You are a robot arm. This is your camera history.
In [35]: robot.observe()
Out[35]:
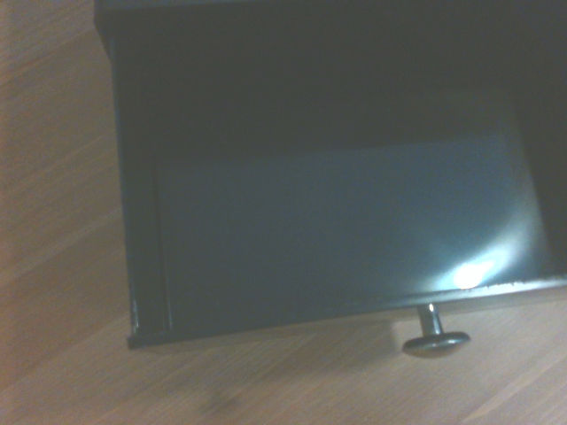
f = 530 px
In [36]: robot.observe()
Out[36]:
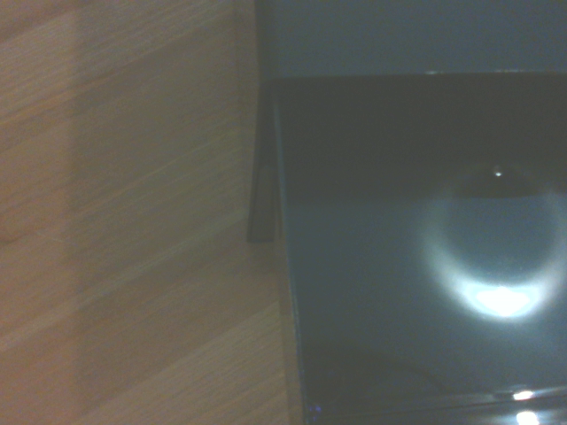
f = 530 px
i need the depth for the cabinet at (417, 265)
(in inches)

10.1 inches

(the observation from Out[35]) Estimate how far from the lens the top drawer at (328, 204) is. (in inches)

10.9 inches

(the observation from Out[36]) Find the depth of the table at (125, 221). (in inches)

10.9 inches

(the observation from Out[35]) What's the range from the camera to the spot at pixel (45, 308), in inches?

10.8 inches

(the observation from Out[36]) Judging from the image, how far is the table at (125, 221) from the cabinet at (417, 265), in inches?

5.8 inches

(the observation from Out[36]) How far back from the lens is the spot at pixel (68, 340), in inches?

10.2 inches

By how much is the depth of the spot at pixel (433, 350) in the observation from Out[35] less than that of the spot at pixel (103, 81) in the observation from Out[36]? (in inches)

5.8 inches

